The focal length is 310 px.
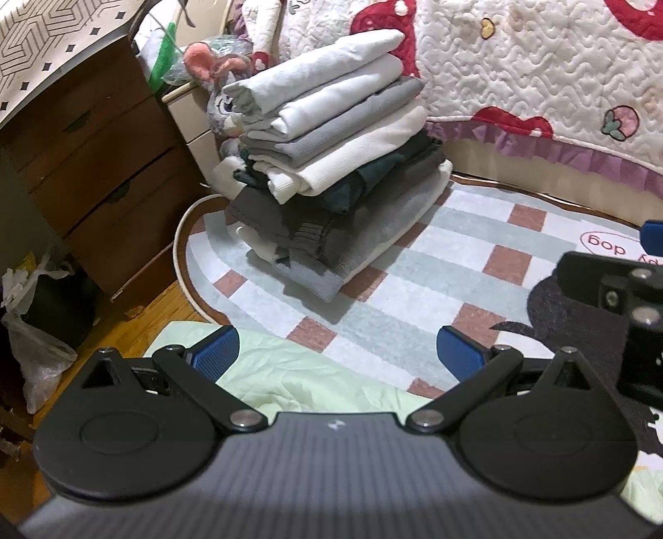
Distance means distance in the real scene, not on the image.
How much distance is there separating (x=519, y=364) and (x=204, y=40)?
3.677 feet

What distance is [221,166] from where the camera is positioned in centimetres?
69.1

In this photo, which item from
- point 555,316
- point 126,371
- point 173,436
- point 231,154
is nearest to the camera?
point 173,436

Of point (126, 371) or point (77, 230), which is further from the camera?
point (77, 230)

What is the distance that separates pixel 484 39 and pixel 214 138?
759 millimetres

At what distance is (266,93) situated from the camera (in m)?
0.33

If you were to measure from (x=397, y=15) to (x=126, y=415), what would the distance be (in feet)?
2.25

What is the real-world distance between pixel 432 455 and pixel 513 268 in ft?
1.49

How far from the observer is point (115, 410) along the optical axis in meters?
0.05

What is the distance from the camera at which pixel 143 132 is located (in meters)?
0.51

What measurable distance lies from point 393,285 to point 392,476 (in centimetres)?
43.9

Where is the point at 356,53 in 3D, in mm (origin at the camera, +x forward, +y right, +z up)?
(363, 30, 282)

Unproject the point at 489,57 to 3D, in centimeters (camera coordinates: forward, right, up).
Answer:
(40.9, 27.0, 34.9)

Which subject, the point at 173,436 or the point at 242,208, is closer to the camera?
the point at 173,436

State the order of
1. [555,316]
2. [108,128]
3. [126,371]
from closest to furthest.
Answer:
1. [126,371]
2. [555,316]
3. [108,128]

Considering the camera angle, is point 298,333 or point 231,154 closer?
point 298,333

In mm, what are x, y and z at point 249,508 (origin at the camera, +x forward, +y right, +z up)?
(36, -14, -40)

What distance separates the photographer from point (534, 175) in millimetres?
509

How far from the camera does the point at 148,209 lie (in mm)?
586

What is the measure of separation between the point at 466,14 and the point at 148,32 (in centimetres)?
81.3

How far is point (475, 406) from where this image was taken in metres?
0.06

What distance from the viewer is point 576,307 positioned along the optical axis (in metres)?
0.34

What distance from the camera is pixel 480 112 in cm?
50.0
